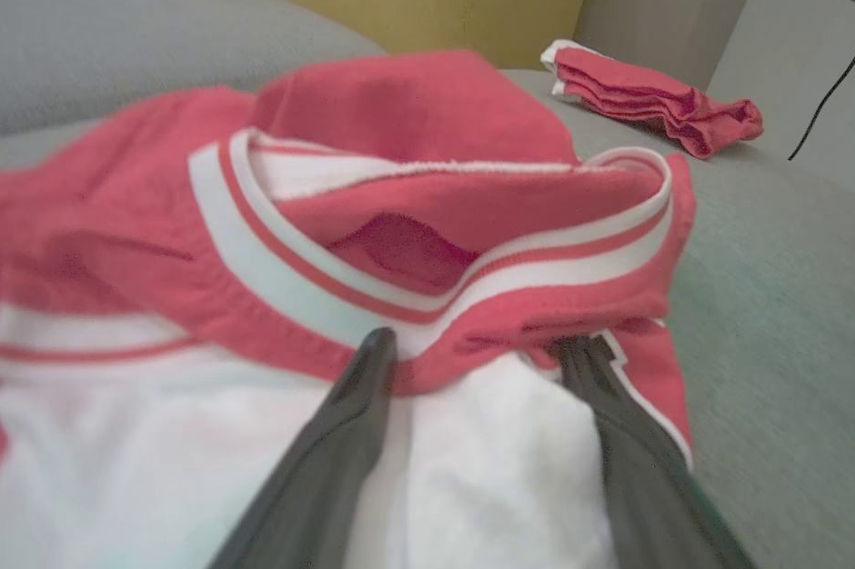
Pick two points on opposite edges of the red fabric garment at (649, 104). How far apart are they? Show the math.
Physical size ≈ 18.5 cm
Edges: (552, 72), (752, 138)
Size in pixels = √((752 − 552)² + (138 − 72)²) = 211 px
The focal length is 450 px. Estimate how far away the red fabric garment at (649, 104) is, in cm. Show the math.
Depth = focal length × physical size / size in pixels = 450 × 18.5 / 211 = 39.5 cm
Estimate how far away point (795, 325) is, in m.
0.227
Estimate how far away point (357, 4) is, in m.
0.693
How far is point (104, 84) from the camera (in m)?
0.384
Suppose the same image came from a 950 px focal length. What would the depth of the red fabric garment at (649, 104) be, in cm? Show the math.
Depth = focal length × physical size / size in pixels = 950 × 18.5 / 211 = 83.3 cm
